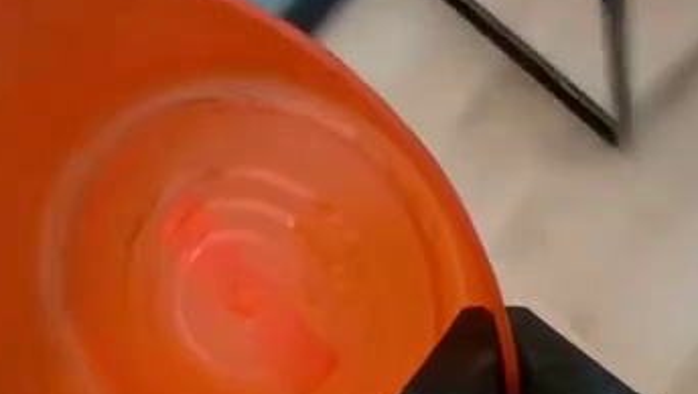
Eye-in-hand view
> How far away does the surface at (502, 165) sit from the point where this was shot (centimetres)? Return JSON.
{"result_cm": 36.9}
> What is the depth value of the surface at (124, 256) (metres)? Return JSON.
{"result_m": 0.151}
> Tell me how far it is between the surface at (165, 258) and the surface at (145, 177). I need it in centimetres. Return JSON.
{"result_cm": 1.9}
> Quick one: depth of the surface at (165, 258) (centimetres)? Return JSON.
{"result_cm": 15.0}
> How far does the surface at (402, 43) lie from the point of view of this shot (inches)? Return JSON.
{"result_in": 16.3}
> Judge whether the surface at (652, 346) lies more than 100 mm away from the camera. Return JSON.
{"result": true}
